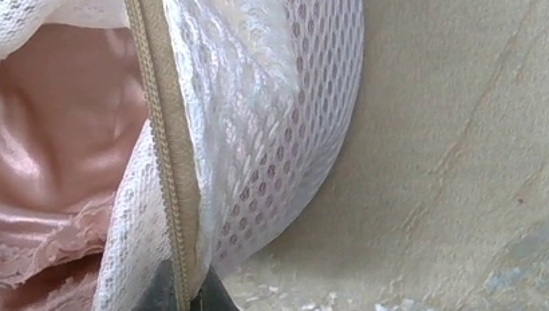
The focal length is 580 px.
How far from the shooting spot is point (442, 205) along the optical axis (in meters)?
0.18

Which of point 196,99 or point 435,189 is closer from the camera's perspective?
point 196,99

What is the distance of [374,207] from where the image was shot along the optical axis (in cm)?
19.1

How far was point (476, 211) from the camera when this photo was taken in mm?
178

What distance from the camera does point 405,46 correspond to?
184 mm

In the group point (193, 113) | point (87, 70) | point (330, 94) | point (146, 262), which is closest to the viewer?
point (193, 113)

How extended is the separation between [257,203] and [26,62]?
0.10 meters

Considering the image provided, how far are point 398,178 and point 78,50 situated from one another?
0.371 ft

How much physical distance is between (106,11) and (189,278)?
3.57 inches

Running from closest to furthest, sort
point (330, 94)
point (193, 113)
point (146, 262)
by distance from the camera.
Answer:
point (193, 113)
point (146, 262)
point (330, 94)

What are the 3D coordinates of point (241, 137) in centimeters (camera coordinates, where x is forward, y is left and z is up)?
(13.1, 0.8, 0.4)

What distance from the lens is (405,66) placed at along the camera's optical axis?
18.5cm

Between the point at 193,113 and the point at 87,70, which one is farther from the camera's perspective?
the point at 87,70

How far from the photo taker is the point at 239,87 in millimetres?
128

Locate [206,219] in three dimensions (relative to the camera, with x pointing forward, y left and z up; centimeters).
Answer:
(11.5, 1.4, -1.3)

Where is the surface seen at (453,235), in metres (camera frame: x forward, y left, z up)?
(0.181, -0.053, -0.024)

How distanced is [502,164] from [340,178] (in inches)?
1.89

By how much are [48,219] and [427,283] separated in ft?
0.41

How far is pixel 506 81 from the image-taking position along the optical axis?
173mm

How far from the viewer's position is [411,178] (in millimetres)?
185

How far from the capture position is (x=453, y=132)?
7.07 inches

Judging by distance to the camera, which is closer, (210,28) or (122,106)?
(210,28)

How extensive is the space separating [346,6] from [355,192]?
0.193 ft
